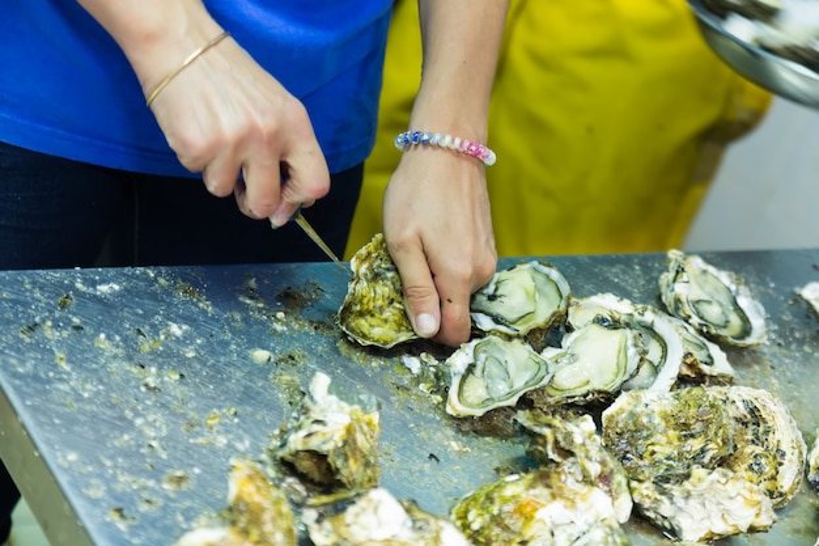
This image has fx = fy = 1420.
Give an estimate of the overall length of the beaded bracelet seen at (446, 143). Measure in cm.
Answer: 6.7
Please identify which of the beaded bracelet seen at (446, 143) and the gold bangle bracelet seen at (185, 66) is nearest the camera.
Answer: gold bangle bracelet
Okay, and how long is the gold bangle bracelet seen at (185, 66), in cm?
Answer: 6.0
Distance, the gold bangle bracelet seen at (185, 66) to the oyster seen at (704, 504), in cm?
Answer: 38.9
